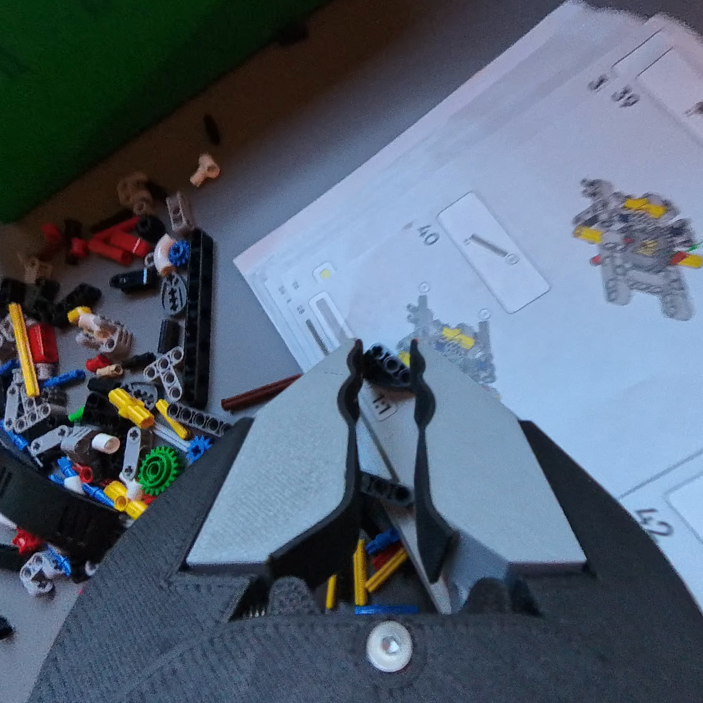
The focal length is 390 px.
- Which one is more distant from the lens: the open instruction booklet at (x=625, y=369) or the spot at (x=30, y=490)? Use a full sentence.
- Of the pair the open instruction booklet at (x=625, y=369) and the spot at (x=30, y=490), the one farther out is the spot at (x=30, y=490).
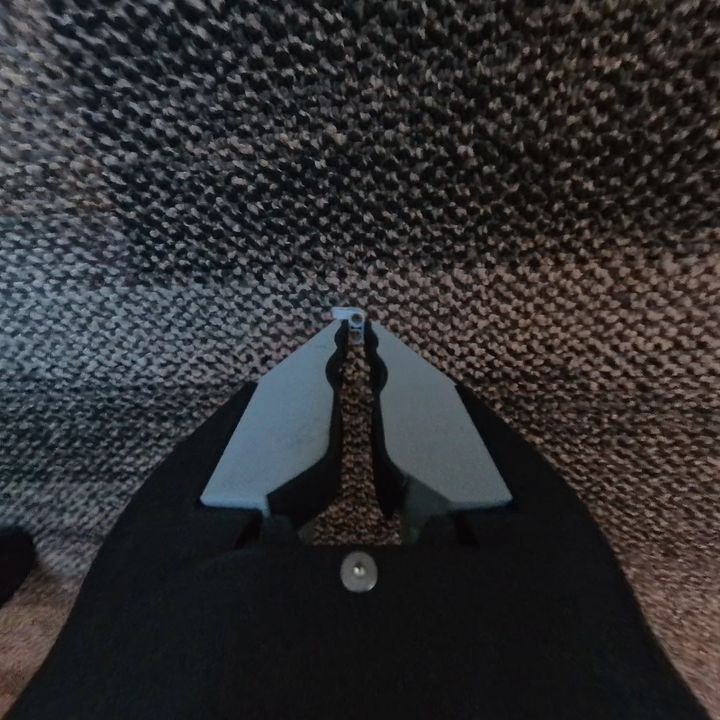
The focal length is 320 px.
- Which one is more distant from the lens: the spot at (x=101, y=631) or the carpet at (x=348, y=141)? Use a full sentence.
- Of the pair the spot at (x=101, y=631) and the carpet at (x=348, y=141), the one farther out is the carpet at (x=348, y=141).
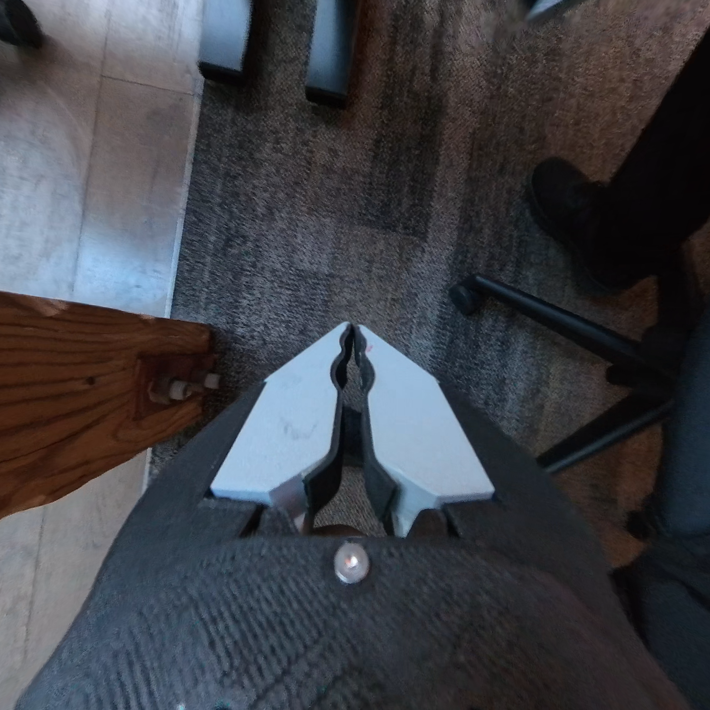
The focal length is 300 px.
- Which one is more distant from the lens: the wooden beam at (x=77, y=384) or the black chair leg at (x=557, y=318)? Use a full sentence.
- Of the pair the wooden beam at (x=77, y=384) and the black chair leg at (x=557, y=318), the one farther out is the black chair leg.
